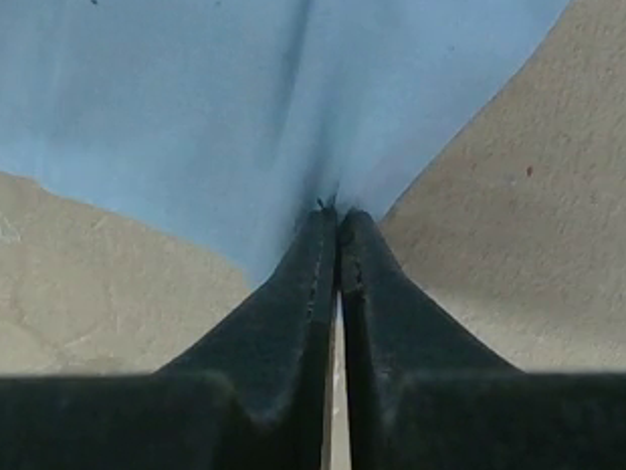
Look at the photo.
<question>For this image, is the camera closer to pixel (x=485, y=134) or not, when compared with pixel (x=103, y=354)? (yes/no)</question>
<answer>yes</answer>
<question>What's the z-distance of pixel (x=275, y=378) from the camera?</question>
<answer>84 mm</answer>
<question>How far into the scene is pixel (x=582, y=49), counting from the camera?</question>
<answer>129 mm</answer>
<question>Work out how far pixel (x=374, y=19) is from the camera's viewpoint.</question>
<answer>133 mm</answer>
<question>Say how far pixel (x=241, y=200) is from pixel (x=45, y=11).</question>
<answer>51 mm</answer>
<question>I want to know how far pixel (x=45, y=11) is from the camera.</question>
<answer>148 mm</answer>
